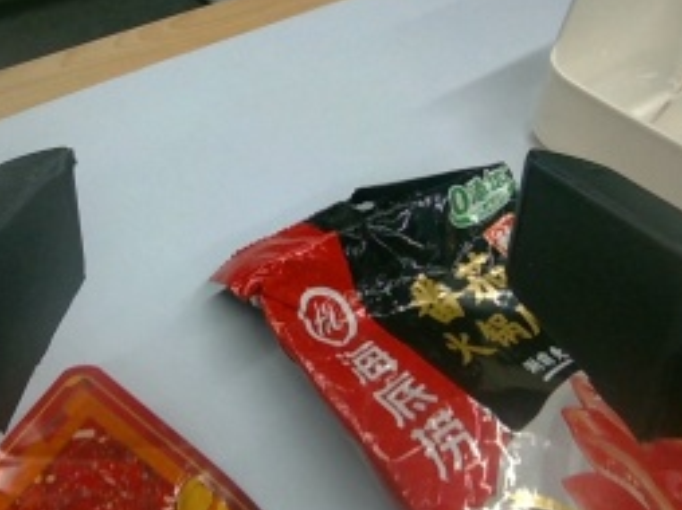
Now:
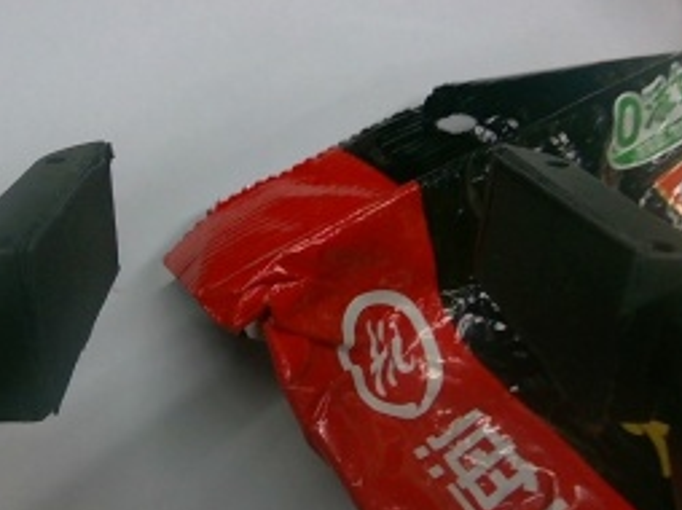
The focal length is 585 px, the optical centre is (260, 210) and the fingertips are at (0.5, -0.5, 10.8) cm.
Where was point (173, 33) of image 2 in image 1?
[210, 169]
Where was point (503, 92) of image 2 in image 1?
[391, 189]
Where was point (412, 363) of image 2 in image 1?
[338, 321]
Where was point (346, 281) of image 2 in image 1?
[302, 280]
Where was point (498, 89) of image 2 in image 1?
[389, 188]
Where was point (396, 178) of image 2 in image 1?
[327, 232]
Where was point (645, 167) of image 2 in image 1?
[475, 226]
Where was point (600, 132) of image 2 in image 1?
[444, 207]
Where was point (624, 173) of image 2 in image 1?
[461, 230]
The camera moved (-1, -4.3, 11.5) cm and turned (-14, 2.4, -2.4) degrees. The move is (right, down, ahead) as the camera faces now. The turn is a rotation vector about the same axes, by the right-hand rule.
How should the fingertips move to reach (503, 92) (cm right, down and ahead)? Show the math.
Same point in image 1: (391, 189)
Lens distortion: small
Corrected for the turn = (391, 189) rotated by (14, -2.4, 2.4) degrees = (374, 48)
Parallax in x = 374 - 503 = -129 px
Pixels from centre = 374 - 260 = 114 px
Depth = (focal length · move right - pixels from centre · move ahead) / parallax = (585 · (-1) - 114 · 11.5) / (-129) = (-585 - 1311) / (-129) = -1896 / (-129) = 14.7 cm
Right of the camera = (x - centre x) · depth / focal length = (503 - 260) · 14.7 / 585 = 6.1 cm
Down from the camera = (y - centre y) · depth / focal length = (92 - 210) · 14.7 / 585 = -3.0 cm
From the fingertips = (right, down, depth) - fingertips = (6.1, -3.0, 14.7) - (0.5, -0.5, 10.8) = (5.6, -2.5, 3.9) cm
Would the fingertips close on that exact spot? no
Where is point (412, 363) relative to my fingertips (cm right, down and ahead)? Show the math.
Same point in image 1: (338, 321)
Lens distortion: small
Corrected for the turn = (338, 321) rotated by (14, -2.4, 2.4) degrees = (310, 179)
Parallax in y = 179 - 363 = -184 px
Pixels from centre = 179 - 210 = -31 px
Depth = (focal length · move down - pixels from centre · move ahead) / parallax = (585 · (-4.3) - (-31) · 11.5) / (-184) = (-2515.5 - (-356.5)) / (-184) = -2159 / (-184) = 11.7 cm
Right of the camera = (x - centre x) · depth / focal length = (412 - 260) · 11.7 / 585 = 3.0 cm
Down from the camera = (y - centre y) · depth / focal length = (363 - 210) · 11.7 / 585 = 3.1 cm
From the fingertips = (right, down, depth) - fingertips = (3.0, 3.1, 11.7) - (0.5, -0.5, 10.8) = (2.5, 3.6, 0.9) cm
Would the fingertips close on that exact spot? no
